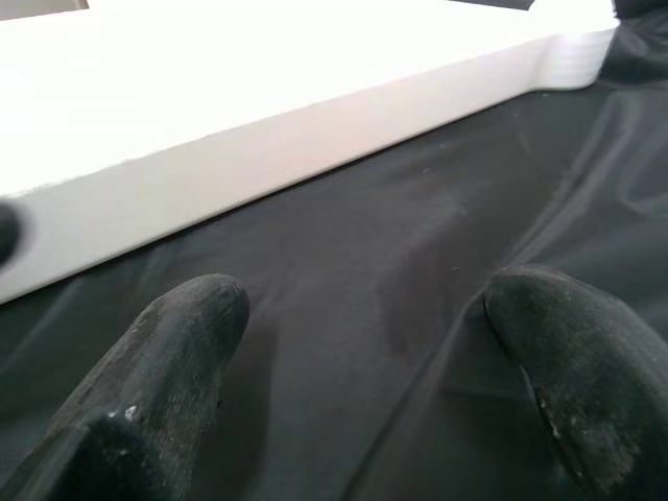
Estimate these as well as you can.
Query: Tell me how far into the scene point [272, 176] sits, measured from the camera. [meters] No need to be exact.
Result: About 0.16 meters.
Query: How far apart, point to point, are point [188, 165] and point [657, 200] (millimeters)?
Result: About 161 millimeters.
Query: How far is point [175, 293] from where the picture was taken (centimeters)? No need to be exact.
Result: About 8 centimeters.
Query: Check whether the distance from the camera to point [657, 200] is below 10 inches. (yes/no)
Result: Yes.
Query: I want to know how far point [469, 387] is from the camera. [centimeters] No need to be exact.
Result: About 10 centimeters.
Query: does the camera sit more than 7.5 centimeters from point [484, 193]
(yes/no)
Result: Yes.
